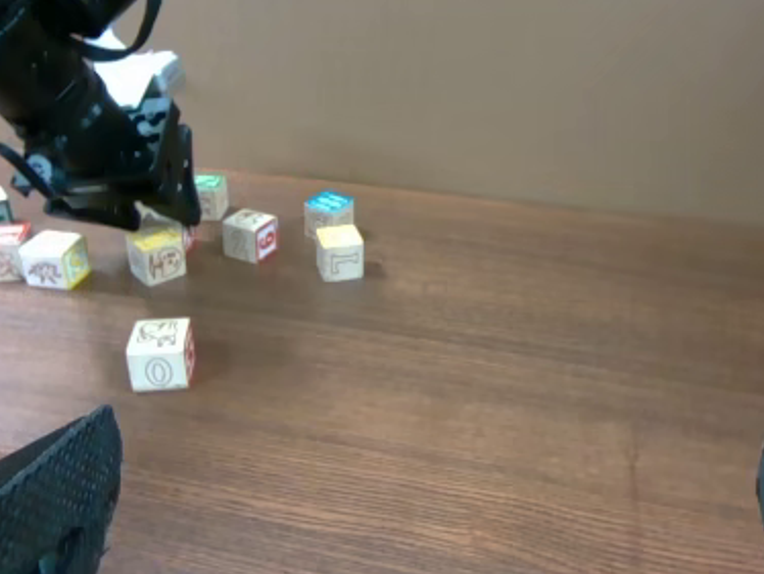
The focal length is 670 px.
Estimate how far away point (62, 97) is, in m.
0.38
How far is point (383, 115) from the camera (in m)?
0.62
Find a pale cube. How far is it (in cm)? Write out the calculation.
Pixel: (340, 246)
Edges: (340, 227), (340, 280)
Span in the image = 280 − 227 = 53 px
True span ≈ 3.9 cm
Depth = focal length × true span / span in the image = 670 × 3.9 / 53 = 49.3 cm
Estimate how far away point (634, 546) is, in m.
0.30
